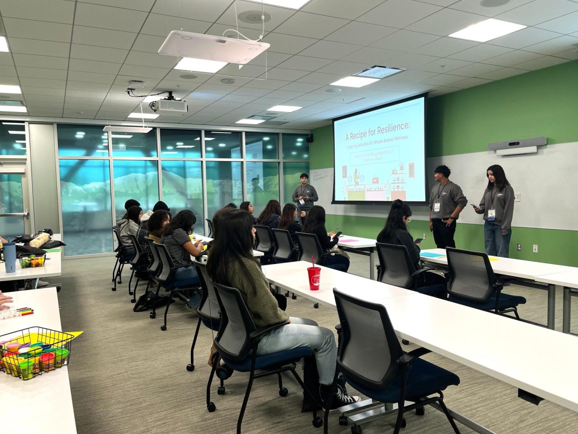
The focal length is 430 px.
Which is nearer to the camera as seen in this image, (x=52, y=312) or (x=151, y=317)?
(x=52, y=312)

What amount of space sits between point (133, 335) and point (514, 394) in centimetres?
337

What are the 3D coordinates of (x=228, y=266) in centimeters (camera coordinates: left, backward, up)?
(34, -234, -27)

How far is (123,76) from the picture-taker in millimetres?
5998

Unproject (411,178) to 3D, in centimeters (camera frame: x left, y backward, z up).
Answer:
(-229, -799, 73)

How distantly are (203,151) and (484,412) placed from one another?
917 centimetres

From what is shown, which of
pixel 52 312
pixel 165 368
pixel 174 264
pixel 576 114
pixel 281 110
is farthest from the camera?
pixel 281 110

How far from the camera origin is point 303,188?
9.96 metres

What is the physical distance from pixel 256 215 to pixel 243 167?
1448mm

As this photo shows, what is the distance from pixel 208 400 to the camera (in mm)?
2728

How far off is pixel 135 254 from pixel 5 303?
346 centimetres

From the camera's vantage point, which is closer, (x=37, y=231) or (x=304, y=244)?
(x=304, y=244)

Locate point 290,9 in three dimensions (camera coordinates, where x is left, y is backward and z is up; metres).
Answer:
(-0.02, -3.93, 1.92)

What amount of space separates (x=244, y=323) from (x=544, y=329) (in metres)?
1.42

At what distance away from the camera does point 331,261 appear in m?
5.21

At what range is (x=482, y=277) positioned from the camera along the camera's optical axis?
3.24 meters

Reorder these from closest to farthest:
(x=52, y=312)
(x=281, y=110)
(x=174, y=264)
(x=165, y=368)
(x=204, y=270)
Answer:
1. (x=52, y=312)
2. (x=204, y=270)
3. (x=165, y=368)
4. (x=174, y=264)
5. (x=281, y=110)

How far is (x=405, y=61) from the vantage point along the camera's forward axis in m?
5.69

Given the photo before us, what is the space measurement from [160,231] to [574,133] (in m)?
5.54

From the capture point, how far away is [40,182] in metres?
9.02

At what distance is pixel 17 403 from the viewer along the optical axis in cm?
137

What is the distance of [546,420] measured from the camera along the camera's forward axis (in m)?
2.51

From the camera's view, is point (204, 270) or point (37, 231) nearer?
point (204, 270)
